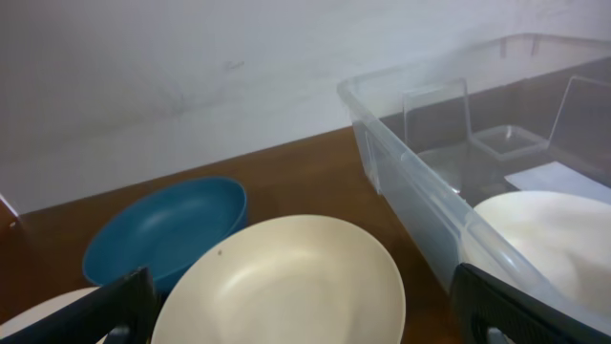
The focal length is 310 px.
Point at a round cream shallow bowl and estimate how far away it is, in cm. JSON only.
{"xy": [296, 283], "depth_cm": 31.6}
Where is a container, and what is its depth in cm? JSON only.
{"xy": [478, 116], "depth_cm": 46.3}
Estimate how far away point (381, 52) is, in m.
0.574
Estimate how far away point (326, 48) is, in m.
0.559
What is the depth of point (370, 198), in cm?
41.4
